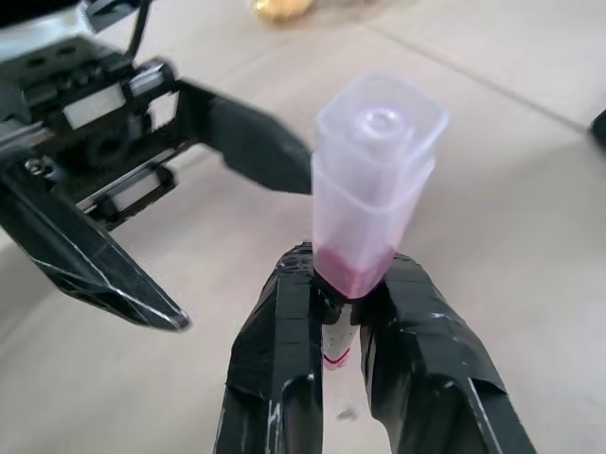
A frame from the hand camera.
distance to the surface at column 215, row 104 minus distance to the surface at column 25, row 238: 4.0cm
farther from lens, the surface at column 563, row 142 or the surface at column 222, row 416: The surface at column 563, row 142
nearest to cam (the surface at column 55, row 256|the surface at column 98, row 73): The surface at column 55, row 256
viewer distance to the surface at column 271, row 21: 39.0cm
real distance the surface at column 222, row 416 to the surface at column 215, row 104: 11.1cm
